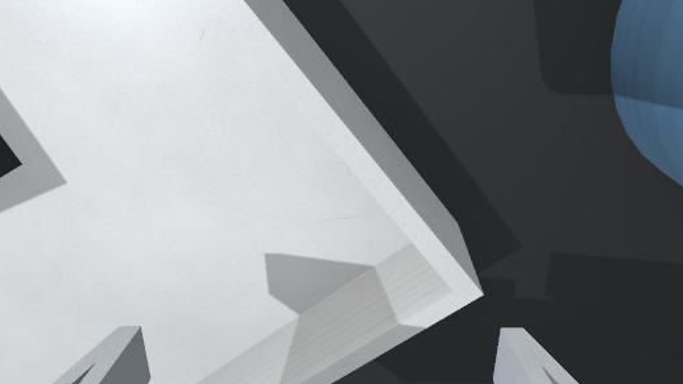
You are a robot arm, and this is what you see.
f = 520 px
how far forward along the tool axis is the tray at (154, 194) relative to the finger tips 0.047 m.
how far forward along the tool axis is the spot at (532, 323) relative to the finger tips 0.049 m.
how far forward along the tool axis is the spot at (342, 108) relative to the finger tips 0.019 m.
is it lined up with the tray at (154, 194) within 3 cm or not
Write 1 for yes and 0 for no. 0
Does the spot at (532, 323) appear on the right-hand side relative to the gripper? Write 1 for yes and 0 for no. 1
